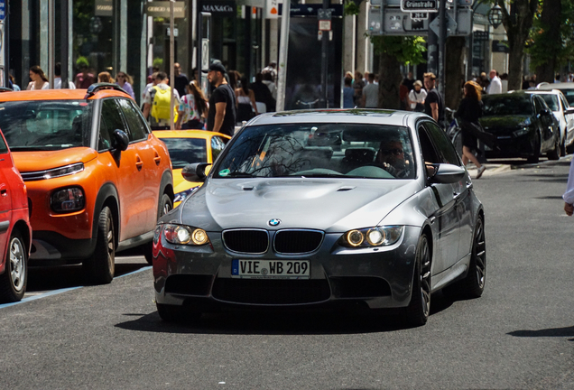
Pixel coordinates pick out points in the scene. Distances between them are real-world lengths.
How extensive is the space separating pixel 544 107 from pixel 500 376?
23277mm

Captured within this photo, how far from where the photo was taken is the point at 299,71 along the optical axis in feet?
101

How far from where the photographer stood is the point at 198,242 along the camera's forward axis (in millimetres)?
7742

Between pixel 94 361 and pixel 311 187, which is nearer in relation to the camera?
pixel 94 361

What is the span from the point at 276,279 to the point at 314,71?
929 inches

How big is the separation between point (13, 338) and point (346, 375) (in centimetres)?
236

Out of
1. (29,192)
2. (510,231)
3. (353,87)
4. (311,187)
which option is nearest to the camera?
(311,187)

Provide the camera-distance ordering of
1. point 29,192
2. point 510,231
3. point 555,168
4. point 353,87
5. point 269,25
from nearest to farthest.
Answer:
1. point 29,192
2. point 510,231
3. point 555,168
4. point 353,87
5. point 269,25

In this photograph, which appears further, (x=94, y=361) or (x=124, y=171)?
(x=124, y=171)

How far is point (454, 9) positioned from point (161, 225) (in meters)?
17.0

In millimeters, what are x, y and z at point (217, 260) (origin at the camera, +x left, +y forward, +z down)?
(425, 7652, 403)

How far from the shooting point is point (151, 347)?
732cm

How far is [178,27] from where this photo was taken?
3591cm

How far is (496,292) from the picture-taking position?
9875 mm

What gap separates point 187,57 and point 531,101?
11606 millimetres

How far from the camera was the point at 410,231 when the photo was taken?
7.75 metres

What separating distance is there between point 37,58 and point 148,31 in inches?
249

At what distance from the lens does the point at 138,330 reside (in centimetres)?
794

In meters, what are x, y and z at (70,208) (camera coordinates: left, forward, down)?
(1.75, 10.06, 0.11)

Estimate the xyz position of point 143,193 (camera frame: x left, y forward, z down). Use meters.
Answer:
(1.34, 11.67, -0.01)

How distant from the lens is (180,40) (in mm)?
36000

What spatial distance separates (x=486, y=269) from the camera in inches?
445
